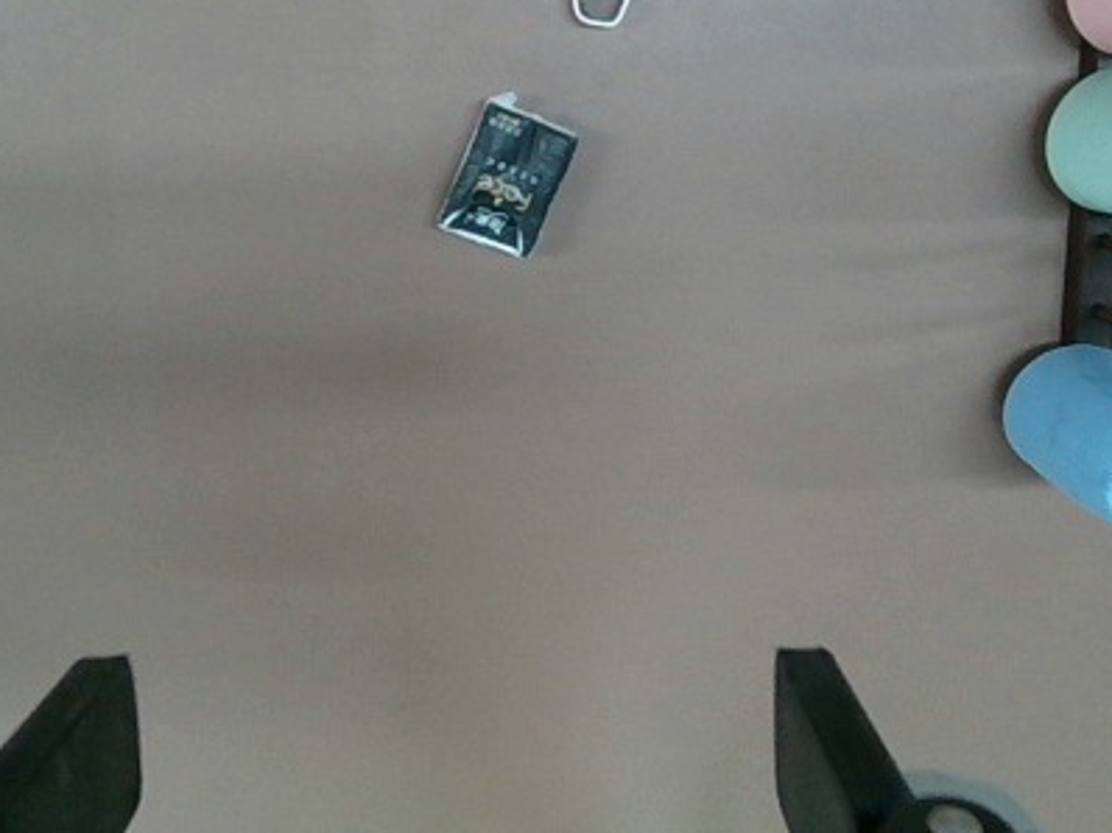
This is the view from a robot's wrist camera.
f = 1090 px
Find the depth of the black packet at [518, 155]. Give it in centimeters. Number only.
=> 59.2
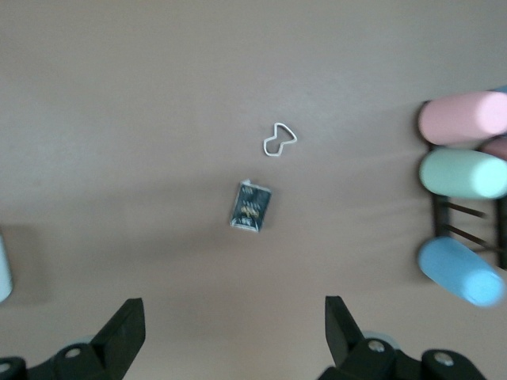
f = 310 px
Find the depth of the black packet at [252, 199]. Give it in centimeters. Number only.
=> 52.3
